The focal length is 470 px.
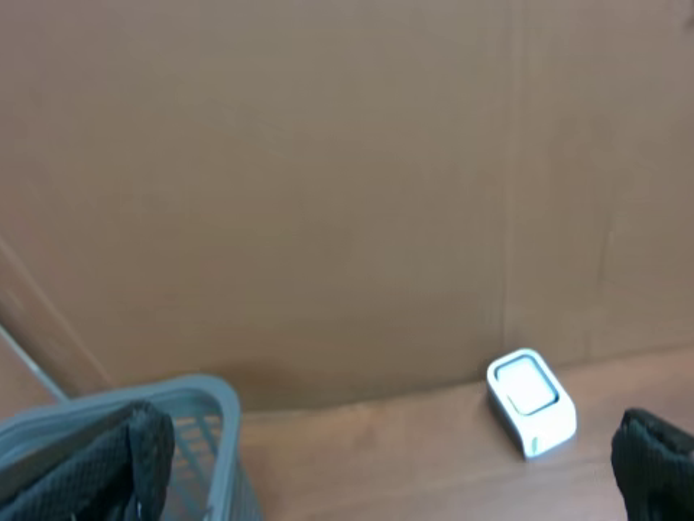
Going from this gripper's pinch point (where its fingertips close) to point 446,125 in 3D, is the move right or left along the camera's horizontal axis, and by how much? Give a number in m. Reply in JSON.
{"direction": "right", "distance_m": 0.105}

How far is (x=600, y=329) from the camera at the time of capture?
2.352 ft

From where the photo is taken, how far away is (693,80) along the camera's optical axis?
48.4 centimetres

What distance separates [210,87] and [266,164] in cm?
10.0

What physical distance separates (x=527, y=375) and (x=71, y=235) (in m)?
0.648

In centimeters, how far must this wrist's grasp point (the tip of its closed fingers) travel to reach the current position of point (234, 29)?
46.9

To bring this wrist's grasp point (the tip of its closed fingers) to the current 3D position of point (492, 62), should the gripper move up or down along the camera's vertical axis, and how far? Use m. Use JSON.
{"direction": "up", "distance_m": 0.240}

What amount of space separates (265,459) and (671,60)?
0.764 meters

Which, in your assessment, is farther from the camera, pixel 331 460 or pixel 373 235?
pixel 331 460

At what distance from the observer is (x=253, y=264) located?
0.644 meters

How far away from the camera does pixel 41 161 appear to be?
56.3 cm

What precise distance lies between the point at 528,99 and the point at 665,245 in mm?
315

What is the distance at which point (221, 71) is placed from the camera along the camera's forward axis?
49.3 cm

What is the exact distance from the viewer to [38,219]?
611 millimetres

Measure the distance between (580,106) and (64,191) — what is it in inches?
23.96

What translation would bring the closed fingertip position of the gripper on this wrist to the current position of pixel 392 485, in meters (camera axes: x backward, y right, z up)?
(-0.577, 0.060, -0.291)

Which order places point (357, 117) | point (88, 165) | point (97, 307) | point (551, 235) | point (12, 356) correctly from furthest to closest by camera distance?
point (12, 356), point (97, 307), point (551, 235), point (88, 165), point (357, 117)

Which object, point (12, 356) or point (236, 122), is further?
point (12, 356)

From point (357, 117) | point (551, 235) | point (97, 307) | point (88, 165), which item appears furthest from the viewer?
point (97, 307)

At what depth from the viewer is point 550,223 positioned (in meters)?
0.597

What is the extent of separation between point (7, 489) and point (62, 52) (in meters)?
0.541

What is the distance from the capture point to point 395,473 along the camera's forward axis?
2.246 ft

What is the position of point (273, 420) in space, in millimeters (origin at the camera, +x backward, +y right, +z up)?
(-809, -122, -272)

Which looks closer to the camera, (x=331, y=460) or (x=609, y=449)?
(x=609, y=449)

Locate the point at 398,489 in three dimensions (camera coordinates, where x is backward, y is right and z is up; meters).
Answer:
(-0.664, 0.074, -0.328)

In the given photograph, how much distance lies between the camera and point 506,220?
0.595 metres

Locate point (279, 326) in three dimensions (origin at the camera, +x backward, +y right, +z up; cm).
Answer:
(-71.2, -9.8, -9.8)
